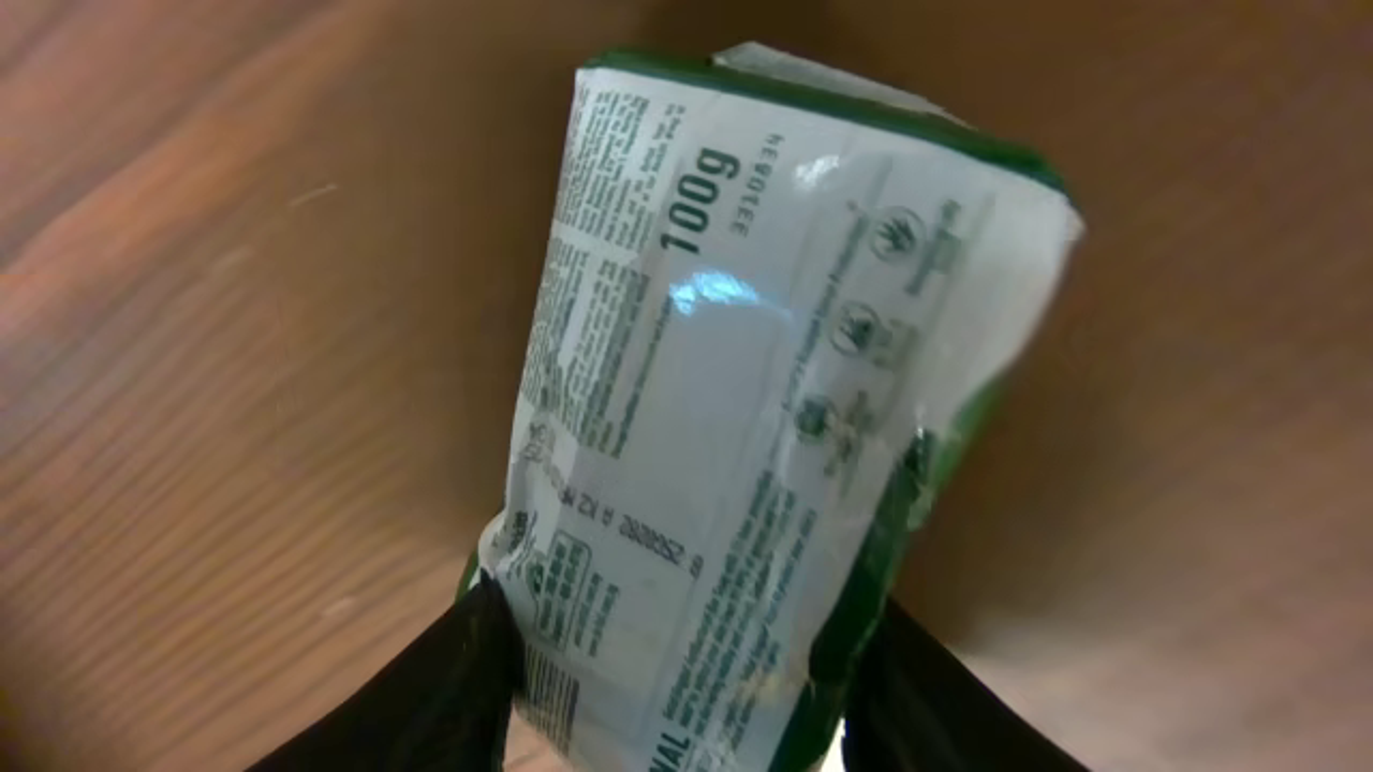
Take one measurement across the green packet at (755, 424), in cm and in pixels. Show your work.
Physical size ≈ 4.8 cm
Edge pixels: (525, 376), (953, 466)
Apparent size = √((953 - 525)² + (466 - 376)²) = 437 px
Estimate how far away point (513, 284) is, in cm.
11.8
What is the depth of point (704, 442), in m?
0.071
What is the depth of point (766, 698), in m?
0.073
